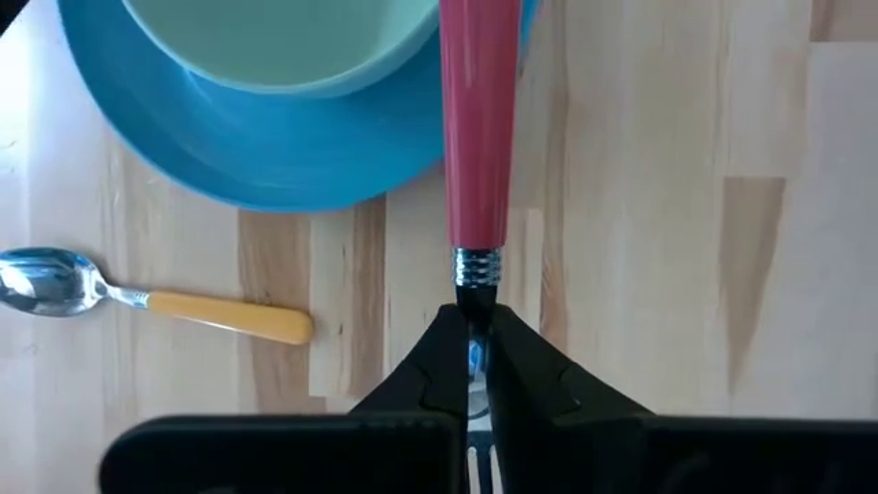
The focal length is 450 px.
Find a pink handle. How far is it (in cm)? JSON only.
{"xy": [480, 21], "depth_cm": 7.7}
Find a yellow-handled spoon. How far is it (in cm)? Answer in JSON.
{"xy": [52, 286], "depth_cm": 25.5}
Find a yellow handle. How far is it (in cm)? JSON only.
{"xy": [272, 323], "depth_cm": 25.4}
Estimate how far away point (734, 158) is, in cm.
23.5
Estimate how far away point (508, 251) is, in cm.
24.7
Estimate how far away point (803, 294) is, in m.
0.234
